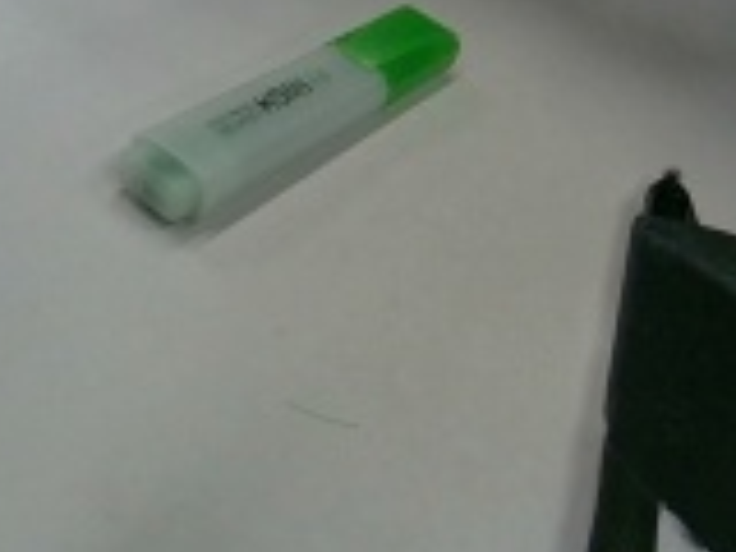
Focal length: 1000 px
Query: Tell me the distance between the camera and the surface at [144, 108]. In mm, please. Digits only.
Result: 255
Query: Tell me how far into the scene the surface at [710, 223] sits, measured from the camera. In mm, please. Digits only.
Result: 294
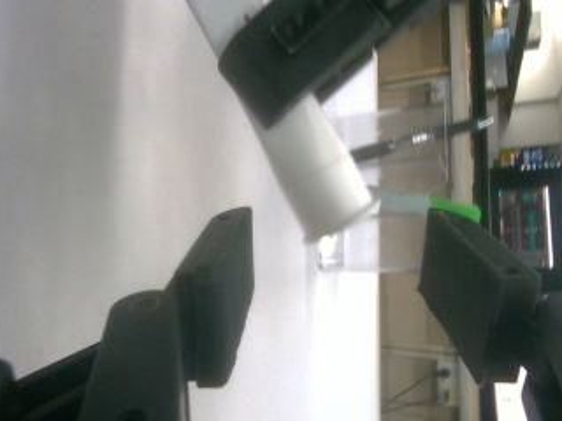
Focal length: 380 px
Query: Tell me the distance between the camera and the surface at [199, 306]. In mm, please. Digits only.
Result: 70
Query: Tell me how far into the scene the surface at [76, 332] sits, measured from the camera. In mm, please. Digits only.
Result: 131
